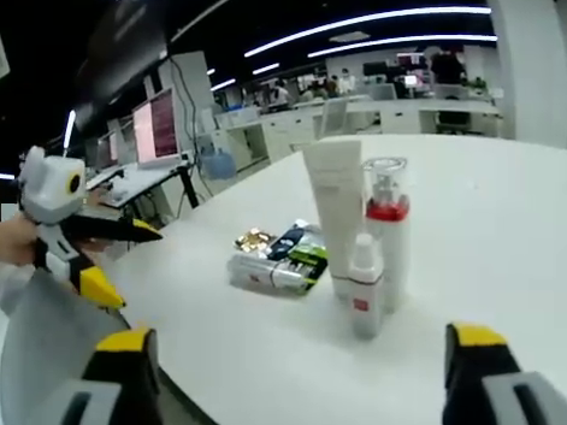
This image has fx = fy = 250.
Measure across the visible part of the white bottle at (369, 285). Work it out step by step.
Real span ≈ 2.9 cm
Edge pixels: (349, 285), (382, 285)
Apparent span = 382 - 349 = 33 px
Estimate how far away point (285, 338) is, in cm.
25.9
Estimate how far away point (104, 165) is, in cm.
133.3
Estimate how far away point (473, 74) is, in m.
4.115
